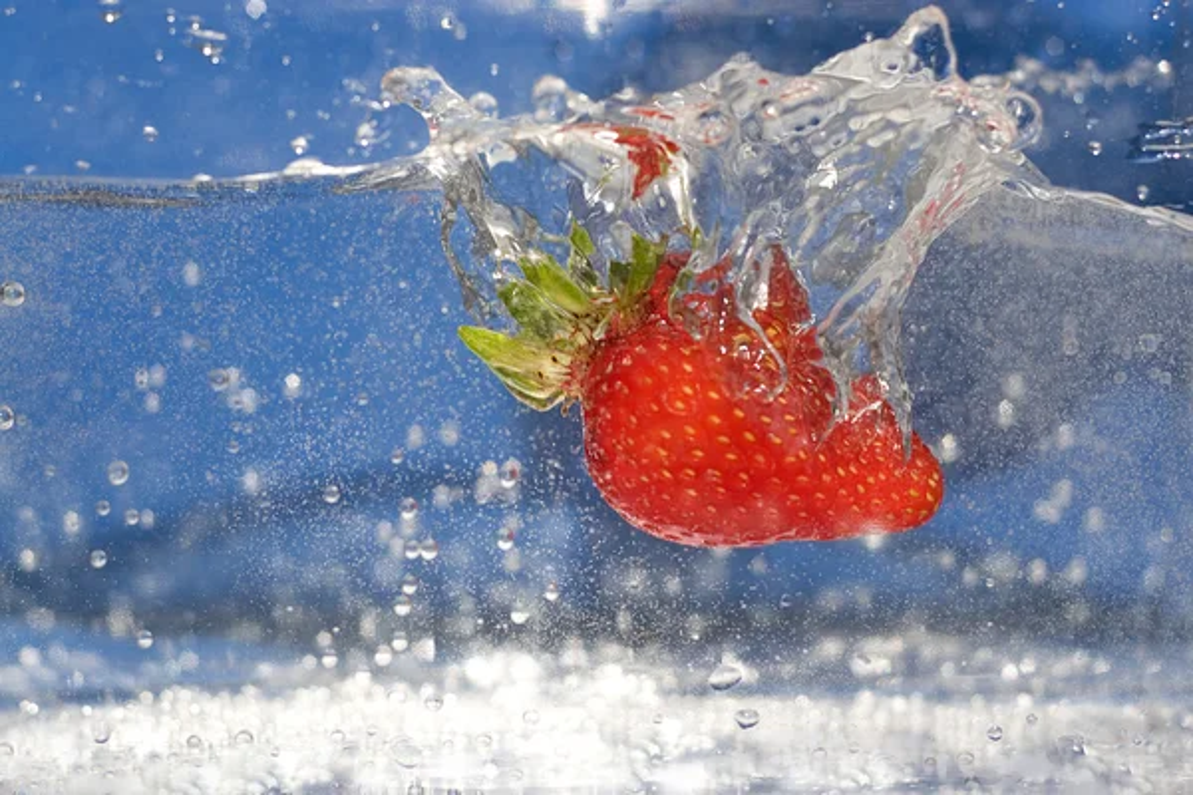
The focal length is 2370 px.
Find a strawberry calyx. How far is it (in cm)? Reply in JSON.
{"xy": [563, 317], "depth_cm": 23.6}
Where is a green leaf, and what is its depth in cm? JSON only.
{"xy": [521, 364], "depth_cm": 23.9}
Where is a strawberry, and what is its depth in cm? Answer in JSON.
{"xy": [706, 402], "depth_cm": 22.6}
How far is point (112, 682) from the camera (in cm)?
27.1
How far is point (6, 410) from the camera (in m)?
0.267
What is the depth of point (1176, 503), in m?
0.271
